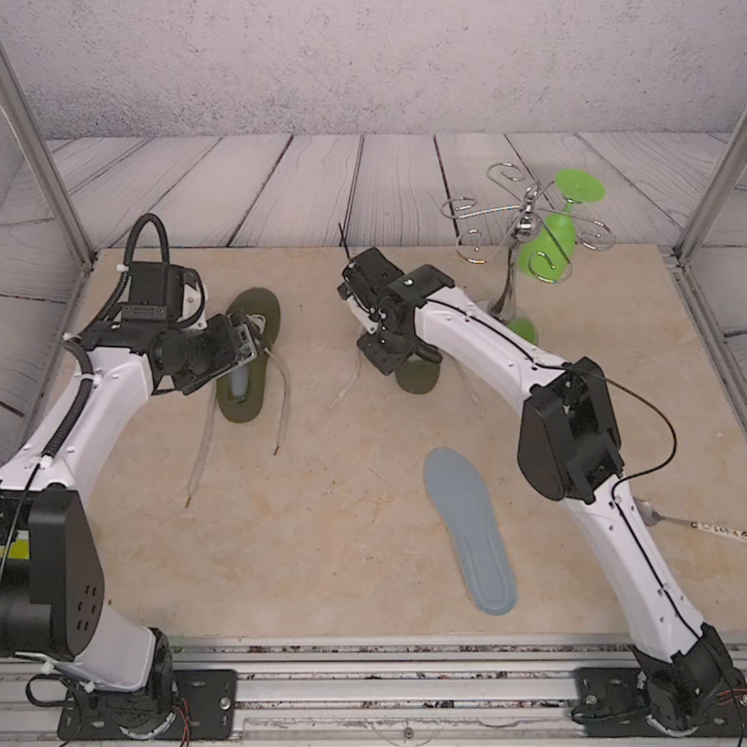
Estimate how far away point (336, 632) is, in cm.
80.5
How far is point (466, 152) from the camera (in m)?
1.109
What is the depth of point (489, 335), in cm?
68.3
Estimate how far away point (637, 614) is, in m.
0.653
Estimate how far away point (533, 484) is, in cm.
67.5
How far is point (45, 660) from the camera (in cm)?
45.3
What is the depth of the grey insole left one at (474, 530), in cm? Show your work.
Edge pixels: (442, 447), (506, 613)
True size ≈ 23.8 cm
Size in pixels = √((506 - 442)² + (613 - 447)²) = 178 px
Focal length ≈ 640 px
Depth = focal length · true size / size in pixels = 640 · 23.8 / 178 = 85.6 cm
